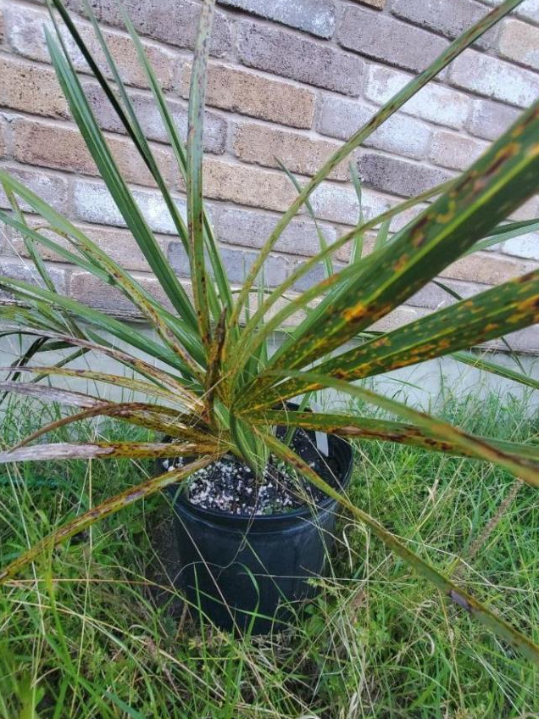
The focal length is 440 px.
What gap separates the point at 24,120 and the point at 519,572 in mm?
1185

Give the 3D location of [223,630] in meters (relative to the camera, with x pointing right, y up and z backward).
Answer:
(-0.07, -0.40, -0.67)

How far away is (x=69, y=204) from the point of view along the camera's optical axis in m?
0.89

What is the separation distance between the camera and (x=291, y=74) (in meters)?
0.90

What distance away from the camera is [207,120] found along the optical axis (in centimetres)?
89

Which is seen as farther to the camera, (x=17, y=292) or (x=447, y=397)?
(x=447, y=397)

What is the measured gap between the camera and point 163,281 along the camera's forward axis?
1.76 feet

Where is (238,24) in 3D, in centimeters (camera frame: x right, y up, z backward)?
(-6, 67, -83)

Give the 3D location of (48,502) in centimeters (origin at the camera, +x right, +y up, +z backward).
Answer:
(-39, -25, -79)

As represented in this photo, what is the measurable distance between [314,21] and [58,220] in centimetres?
74

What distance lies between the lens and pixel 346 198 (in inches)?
42.1

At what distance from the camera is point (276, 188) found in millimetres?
1000

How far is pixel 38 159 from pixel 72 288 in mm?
268

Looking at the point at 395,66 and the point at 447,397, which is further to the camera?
the point at 447,397

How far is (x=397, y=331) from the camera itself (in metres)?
0.34

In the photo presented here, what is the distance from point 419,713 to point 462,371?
37.7 inches

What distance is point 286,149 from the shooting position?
3.17 ft

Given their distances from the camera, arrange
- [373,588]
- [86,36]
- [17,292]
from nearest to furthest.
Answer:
1. [17,292]
2. [373,588]
3. [86,36]

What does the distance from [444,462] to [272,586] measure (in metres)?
0.49

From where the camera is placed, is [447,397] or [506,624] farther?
[447,397]

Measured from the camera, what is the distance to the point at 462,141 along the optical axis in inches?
43.3

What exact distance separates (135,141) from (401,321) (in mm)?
965

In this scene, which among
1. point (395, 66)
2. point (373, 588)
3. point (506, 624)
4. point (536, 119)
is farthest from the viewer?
point (395, 66)
